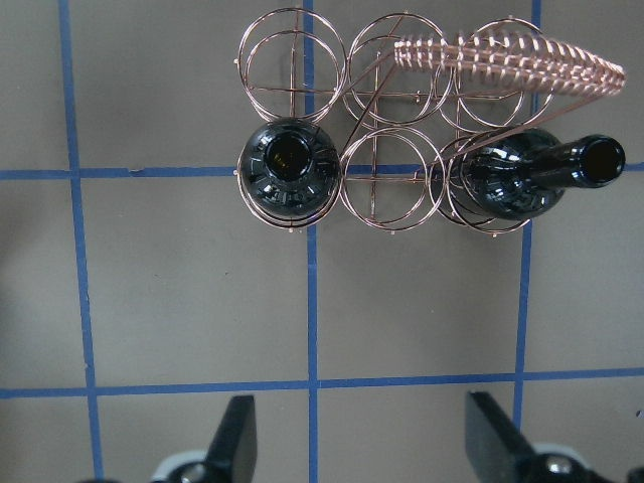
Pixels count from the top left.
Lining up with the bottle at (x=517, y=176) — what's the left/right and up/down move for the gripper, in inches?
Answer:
right: 4.8 and up: 3.5
